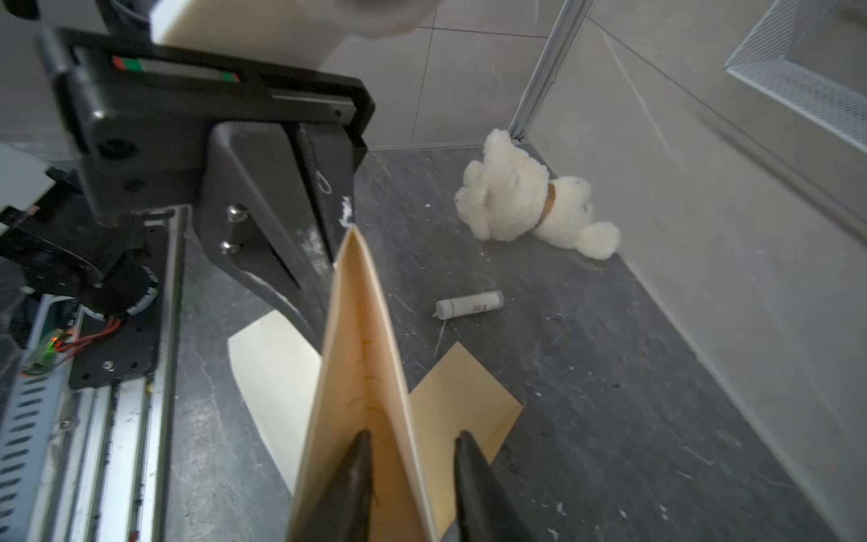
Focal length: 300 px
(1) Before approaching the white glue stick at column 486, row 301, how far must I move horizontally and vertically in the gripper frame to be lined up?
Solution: Move the gripper 10.6 centimeters right and 14.3 centimeters down.
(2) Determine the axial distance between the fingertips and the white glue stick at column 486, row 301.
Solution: Estimated 30.4 centimeters.
